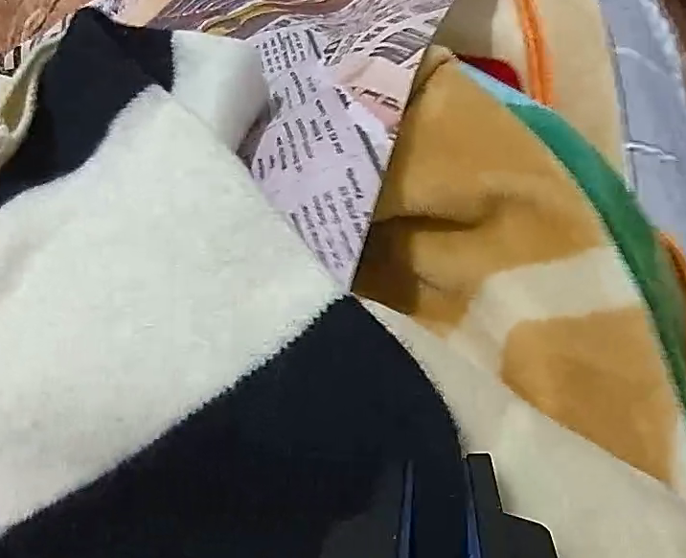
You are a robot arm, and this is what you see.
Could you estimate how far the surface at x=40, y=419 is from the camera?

14.8 cm

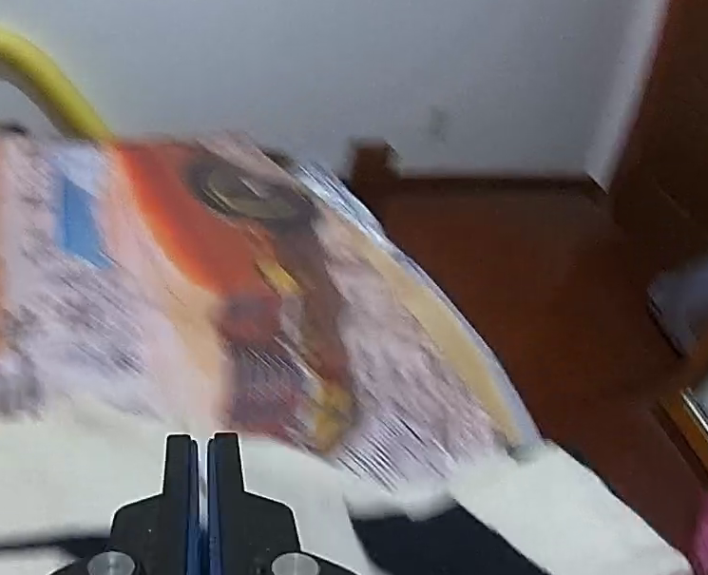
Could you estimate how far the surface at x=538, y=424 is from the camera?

128.2 cm

